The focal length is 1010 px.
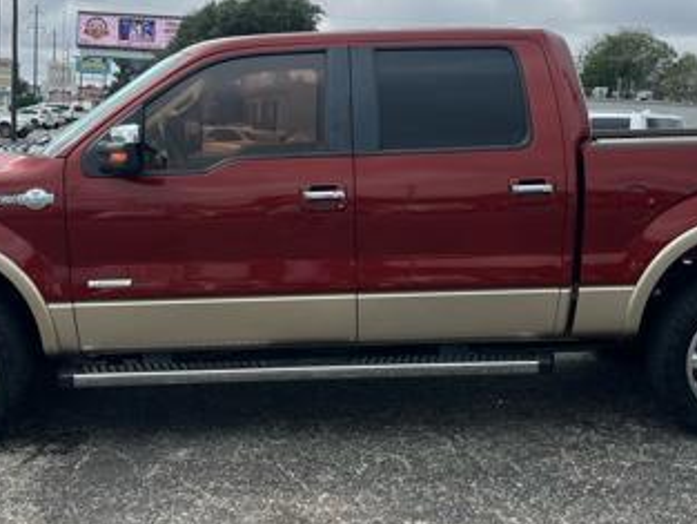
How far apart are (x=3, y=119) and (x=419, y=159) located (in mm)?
54219

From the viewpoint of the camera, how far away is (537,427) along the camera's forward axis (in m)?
5.08

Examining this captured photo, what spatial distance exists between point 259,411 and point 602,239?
1.97 meters

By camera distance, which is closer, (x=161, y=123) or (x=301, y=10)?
(x=161, y=123)

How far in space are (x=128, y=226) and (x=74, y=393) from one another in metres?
1.54

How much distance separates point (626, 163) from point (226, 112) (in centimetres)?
187

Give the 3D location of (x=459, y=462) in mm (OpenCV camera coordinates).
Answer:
(503, 903, 4576)

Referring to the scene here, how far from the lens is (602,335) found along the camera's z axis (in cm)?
485

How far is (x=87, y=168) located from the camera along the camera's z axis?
4589mm

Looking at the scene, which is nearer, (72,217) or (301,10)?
(72,217)

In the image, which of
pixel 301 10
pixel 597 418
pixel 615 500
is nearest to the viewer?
pixel 615 500

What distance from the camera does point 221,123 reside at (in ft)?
15.3

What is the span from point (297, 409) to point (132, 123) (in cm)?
174

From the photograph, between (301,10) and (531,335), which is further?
(301,10)

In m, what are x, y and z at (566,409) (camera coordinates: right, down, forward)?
(1.16, 0.78, 5.38)

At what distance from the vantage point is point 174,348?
186 inches

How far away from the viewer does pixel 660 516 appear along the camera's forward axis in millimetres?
3983

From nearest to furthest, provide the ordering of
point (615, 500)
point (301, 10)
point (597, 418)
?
1. point (615, 500)
2. point (597, 418)
3. point (301, 10)

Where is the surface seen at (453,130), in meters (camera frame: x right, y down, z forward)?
(0.49, -0.61, 4.71)

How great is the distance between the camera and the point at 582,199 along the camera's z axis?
15.3 ft

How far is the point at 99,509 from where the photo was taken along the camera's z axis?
409cm

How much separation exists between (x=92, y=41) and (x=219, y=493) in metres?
76.7

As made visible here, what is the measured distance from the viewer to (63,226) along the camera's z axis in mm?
4590
